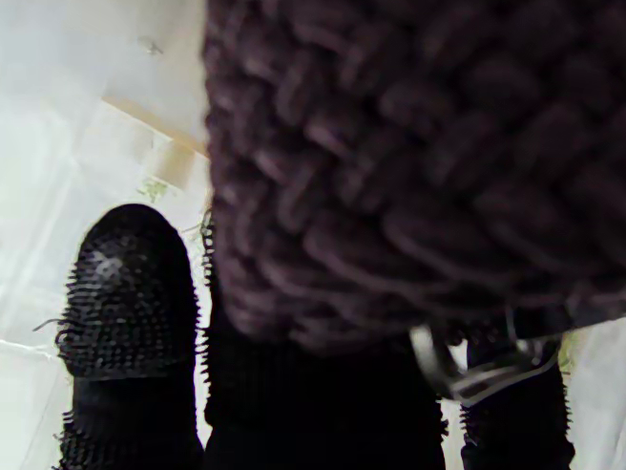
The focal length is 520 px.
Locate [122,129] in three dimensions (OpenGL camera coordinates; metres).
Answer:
(-0.160, 0.089, -0.474)

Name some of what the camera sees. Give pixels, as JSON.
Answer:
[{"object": "rolled dark woven belt", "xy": [465, 123]}]

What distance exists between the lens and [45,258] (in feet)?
1.476

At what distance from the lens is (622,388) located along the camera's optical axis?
1220 millimetres

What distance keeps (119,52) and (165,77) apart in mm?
41

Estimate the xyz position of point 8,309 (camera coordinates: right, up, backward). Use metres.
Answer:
(-0.238, -0.060, -0.439)

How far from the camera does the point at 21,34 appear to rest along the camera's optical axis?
43.1 cm

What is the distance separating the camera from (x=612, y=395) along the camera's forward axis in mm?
1207

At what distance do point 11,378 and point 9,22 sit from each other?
27.5 cm

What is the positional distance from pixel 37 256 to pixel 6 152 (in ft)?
0.271

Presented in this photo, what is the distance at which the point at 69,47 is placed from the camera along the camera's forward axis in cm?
44.8

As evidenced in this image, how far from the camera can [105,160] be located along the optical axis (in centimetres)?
46.7

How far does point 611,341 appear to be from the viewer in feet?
3.915

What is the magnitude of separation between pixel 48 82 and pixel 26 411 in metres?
0.265

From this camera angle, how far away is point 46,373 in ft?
1.495
